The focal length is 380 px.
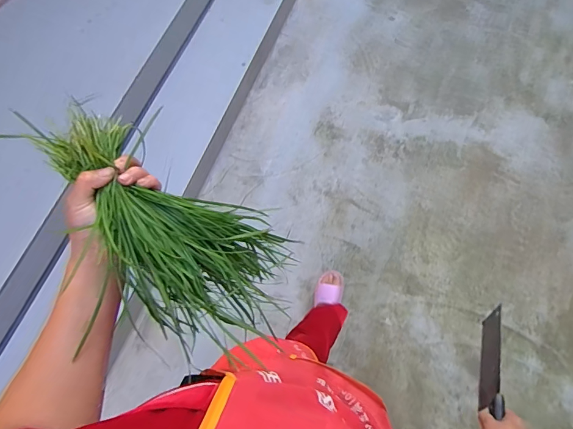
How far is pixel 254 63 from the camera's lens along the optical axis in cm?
176.6

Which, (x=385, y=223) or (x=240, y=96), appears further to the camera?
(x=240, y=96)

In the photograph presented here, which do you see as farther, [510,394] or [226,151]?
[226,151]

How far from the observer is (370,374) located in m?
1.385

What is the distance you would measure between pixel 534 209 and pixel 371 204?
2.385 ft

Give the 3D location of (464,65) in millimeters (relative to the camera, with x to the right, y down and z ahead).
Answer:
(903, -754, 1829)

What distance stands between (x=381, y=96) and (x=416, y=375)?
124.0cm

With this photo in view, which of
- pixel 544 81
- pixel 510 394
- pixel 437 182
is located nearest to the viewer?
pixel 510 394

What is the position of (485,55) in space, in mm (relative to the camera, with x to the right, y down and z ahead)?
(1031, -825, 1858)

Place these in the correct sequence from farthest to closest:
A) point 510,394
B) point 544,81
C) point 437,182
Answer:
1. point 544,81
2. point 437,182
3. point 510,394

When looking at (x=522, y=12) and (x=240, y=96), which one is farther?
(x=522, y=12)

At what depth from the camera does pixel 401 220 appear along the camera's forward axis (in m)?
1.592

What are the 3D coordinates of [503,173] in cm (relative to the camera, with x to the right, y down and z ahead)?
(96.8, -18.1, 159.8)

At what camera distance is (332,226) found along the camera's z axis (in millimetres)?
1581

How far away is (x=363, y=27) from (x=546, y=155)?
1092 mm

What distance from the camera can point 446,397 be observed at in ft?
4.411

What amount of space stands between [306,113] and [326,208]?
459 millimetres

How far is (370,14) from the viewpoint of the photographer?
194.5 cm

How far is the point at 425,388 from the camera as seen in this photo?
1.359 m

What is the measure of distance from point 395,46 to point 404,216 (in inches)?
35.90

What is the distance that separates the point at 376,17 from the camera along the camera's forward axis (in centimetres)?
193.5

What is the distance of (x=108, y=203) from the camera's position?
43.0cm

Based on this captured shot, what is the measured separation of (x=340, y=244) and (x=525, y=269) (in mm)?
778
